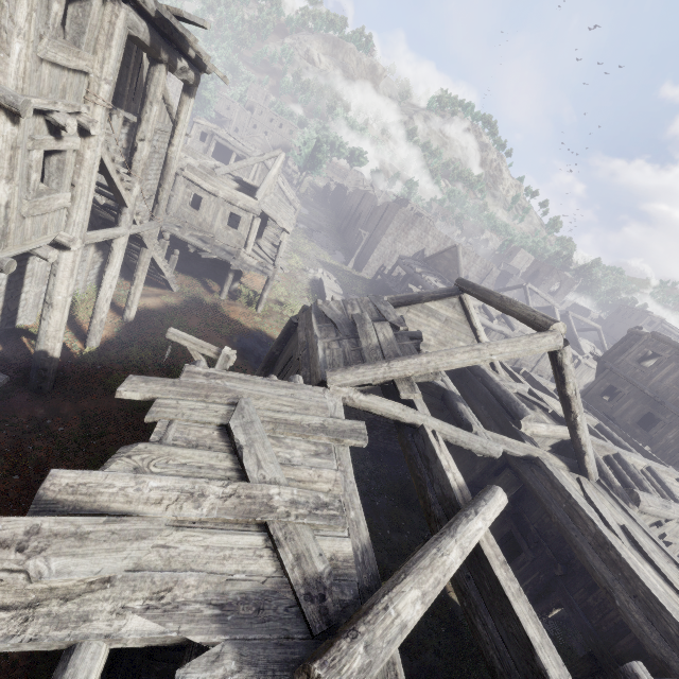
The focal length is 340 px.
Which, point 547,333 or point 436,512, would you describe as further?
point 547,333

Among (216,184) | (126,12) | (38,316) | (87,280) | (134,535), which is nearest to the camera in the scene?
(134,535)

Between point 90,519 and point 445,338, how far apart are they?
447 inches

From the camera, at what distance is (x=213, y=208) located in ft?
66.6

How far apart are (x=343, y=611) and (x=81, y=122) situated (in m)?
9.94

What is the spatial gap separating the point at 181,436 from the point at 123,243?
8.97 m

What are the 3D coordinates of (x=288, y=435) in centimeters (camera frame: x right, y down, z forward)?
(-80, 149, 527)

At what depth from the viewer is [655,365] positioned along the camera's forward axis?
19.0 m

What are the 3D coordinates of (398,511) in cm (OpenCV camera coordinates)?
(217, 637, 1254)

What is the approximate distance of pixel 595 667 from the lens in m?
8.56

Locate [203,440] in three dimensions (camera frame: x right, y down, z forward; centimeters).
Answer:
(-189, 140, 470)

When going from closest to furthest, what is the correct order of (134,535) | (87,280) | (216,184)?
(134,535), (87,280), (216,184)

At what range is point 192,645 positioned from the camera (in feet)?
9.50

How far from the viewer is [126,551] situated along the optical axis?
320 centimetres

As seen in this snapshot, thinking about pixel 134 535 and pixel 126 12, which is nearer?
pixel 134 535

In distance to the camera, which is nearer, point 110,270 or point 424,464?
point 424,464

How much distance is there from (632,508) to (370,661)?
33.4ft

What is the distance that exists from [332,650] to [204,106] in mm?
73602

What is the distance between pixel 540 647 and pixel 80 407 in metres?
12.0

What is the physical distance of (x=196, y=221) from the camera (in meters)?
20.5

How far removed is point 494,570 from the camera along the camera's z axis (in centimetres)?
486

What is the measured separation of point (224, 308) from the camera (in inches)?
757

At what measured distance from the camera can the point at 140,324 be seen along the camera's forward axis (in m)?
14.6
